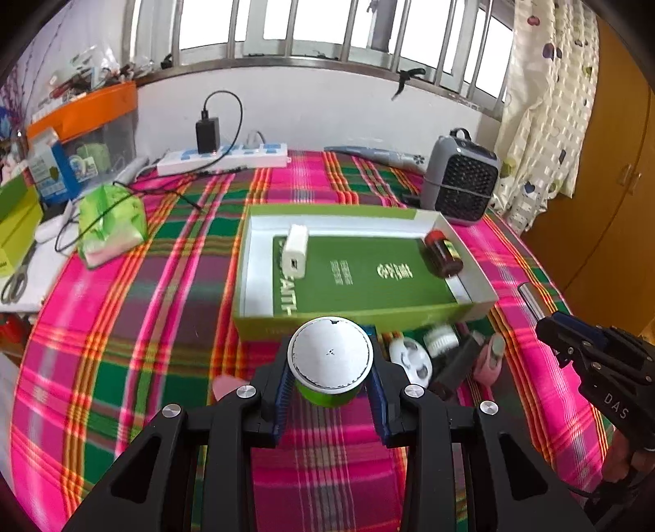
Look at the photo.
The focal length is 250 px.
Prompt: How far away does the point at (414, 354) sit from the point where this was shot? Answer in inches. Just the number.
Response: 6.8

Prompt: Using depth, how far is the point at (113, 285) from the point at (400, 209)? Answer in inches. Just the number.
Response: 13.5

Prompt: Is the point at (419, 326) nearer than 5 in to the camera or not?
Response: no

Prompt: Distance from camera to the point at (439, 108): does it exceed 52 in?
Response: no

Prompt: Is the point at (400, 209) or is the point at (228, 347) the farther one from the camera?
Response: point at (400, 209)

